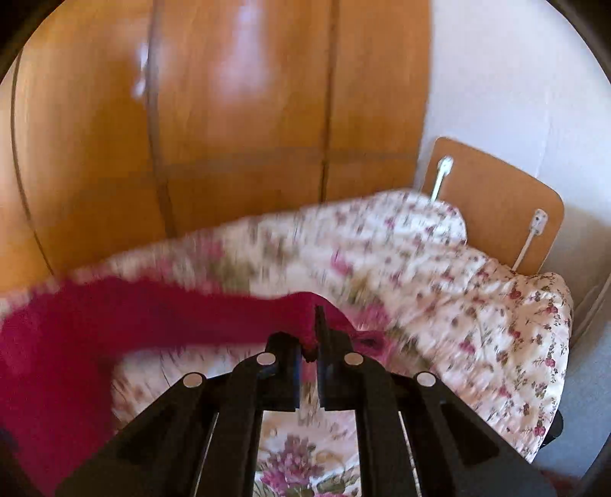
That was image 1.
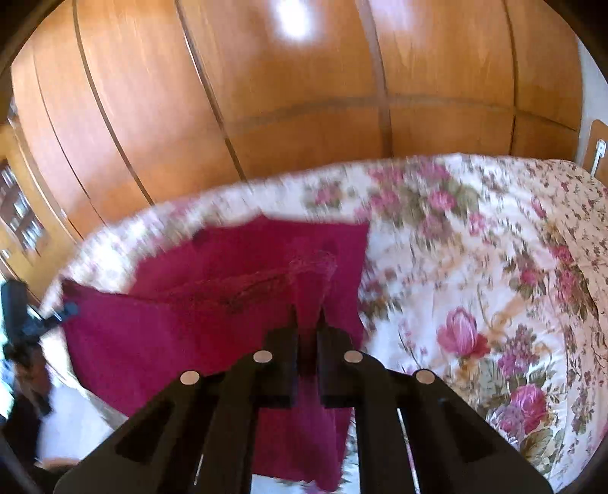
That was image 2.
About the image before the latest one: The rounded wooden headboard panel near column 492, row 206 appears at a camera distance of 49.4 centimeters.
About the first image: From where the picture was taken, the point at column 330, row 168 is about 57.9 centimeters away.
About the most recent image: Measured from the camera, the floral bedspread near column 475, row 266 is 25.8 centimeters away.
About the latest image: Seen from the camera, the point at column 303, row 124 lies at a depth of 46.3 centimeters.
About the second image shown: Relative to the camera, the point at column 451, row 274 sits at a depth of 26.0 centimeters.
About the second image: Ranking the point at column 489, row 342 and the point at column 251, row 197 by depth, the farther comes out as the point at column 251, row 197.
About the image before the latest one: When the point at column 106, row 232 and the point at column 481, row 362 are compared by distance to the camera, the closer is the point at column 481, row 362.
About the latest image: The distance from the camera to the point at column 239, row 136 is 50.5 centimeters.
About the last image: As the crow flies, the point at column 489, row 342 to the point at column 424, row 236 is 18.3 centimeters.
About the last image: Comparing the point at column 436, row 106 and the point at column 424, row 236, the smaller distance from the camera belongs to the point at column 424, row 236.
